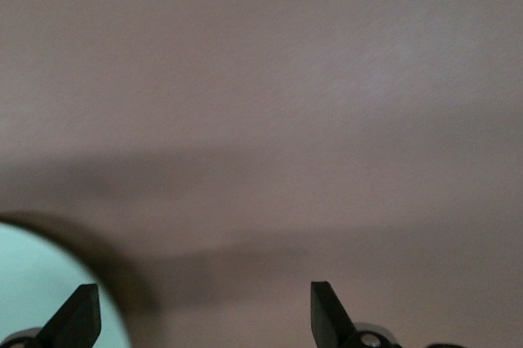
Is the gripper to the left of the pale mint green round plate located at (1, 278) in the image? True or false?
False.
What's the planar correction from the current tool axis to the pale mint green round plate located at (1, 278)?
The alignment correction needed for the pale mint green round plate located at (1, 278) in the gripper's frame is 14.2 cm left and 3.0 cm down.
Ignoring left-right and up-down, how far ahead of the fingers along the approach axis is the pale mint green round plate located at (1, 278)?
The pale mint green round plate located at (1, 278) lies ahead of the gripper tips, along the gripper axis, by 7.3 cm.
